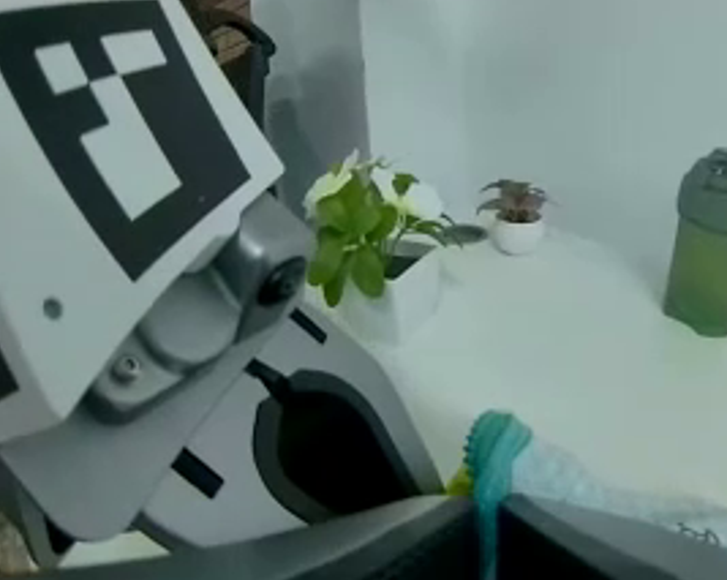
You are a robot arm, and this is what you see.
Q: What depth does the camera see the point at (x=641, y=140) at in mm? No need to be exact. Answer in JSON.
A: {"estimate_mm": 424}
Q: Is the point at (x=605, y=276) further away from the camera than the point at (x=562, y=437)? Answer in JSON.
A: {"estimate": true}
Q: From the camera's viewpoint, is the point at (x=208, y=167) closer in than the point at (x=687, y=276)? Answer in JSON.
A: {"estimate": true}
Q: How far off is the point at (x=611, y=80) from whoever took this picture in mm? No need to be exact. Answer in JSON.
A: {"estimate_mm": 427}
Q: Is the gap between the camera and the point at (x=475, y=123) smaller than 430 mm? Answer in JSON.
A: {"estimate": false}
